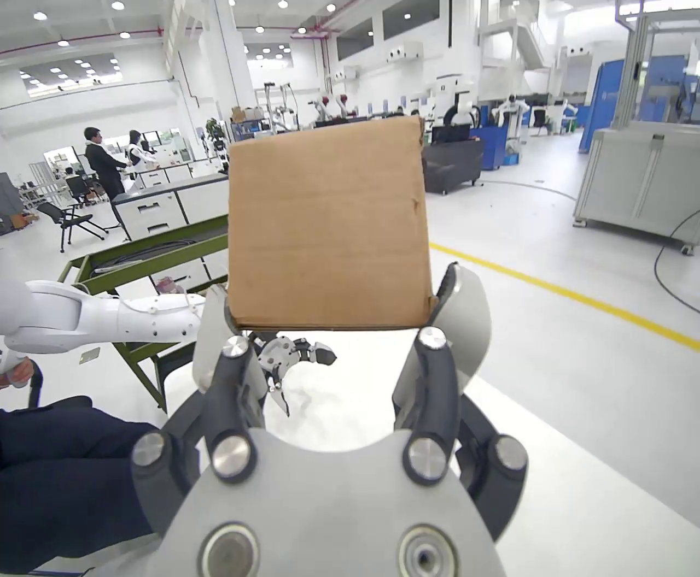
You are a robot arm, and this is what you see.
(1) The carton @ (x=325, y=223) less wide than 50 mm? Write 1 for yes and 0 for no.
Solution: 0
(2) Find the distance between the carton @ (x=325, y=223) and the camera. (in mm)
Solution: 99 mm.
